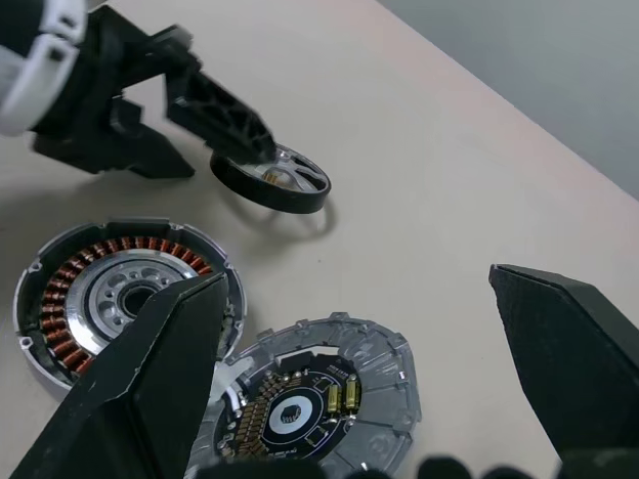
Question: The lid at [317, 393] vs the surface at [103, 361]: how much deeper into the scene is the first?
(A) 76 mm
(B) 36 mm
(C) 17 mm
Answer: A

Question: How far from the camera would you say the surface at [274, 235] is?
(A) 257 mm
(B) 156 mm
Answer: A

Question: How far from the camera would you say the motor housing at [122, 295] is?
(A) 1081 mm
(B) 177 mm
(C) 324 mm
(D) 592 mm
Answer: B

